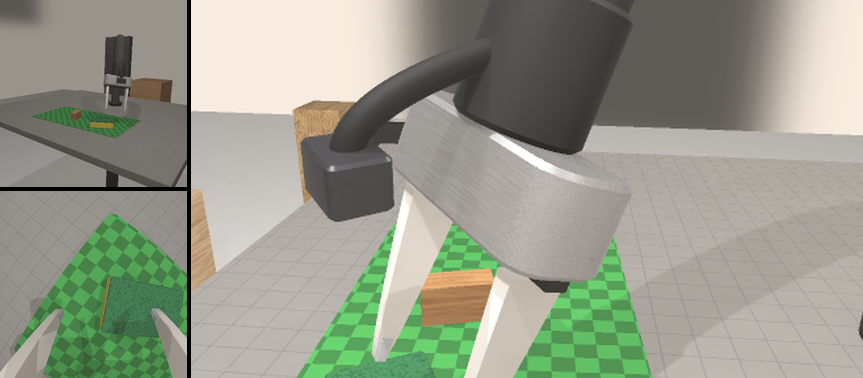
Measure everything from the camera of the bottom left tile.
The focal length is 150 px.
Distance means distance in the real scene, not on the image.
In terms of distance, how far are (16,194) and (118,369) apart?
0.346 m

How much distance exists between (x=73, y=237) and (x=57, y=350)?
0.171m

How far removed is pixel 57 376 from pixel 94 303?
0.465 feet

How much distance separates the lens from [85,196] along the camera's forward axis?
0.663ft

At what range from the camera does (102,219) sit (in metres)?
0.204

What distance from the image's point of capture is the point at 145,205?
8.07 inches

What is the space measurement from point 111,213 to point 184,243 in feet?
0.442

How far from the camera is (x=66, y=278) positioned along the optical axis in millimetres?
202

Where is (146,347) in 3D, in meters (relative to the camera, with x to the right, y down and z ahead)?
(0.084, 0.102, 0.208)

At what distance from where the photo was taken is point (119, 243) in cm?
20.3

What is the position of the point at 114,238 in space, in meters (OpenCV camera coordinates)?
(0.029, -0.067, 0.203)

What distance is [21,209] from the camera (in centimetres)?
19.9

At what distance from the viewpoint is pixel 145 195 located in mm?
205

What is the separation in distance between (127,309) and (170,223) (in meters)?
0.165

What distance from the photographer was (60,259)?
0.203 meters

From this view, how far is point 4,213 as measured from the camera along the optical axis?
19.8 cm

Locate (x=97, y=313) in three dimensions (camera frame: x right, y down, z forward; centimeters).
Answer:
(0.6, 4.2, 20.4)
